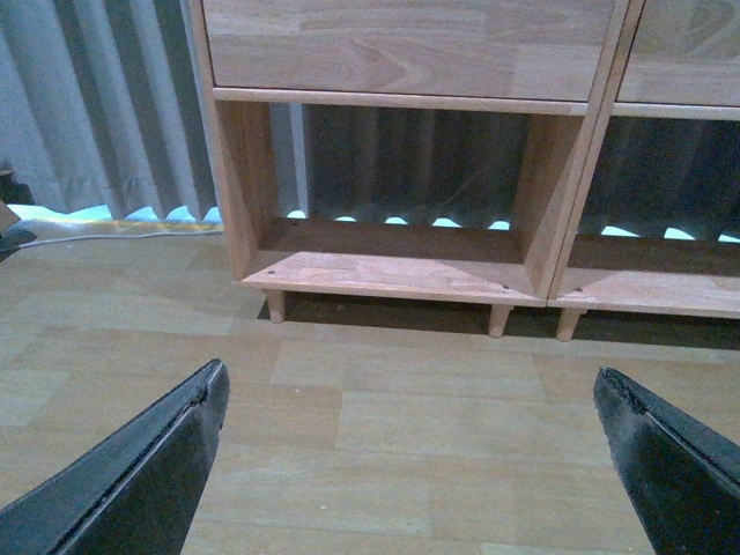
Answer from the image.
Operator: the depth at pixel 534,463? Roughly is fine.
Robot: 71 centimeters.
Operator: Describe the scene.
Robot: Two light wooden cabinets on short legs stand side by side on a wood-look floor, with open lower shelves that look empty. Grey-blue curtains hang behind them, with bright light showing beneath the hem. Two dark gripper fingers reach in from the lower corners.
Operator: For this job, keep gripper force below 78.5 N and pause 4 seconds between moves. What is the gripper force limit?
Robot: The gripper force must stay below 78.5 N.
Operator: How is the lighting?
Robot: Dim, with bright light under the curtains
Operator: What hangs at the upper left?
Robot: A grey-blue curtain
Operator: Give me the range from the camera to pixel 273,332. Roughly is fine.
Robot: 95 centimeters.
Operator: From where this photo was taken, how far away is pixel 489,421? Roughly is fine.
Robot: 78 centimeters.
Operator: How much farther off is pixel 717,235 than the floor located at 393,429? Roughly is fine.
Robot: 33 centimeters.
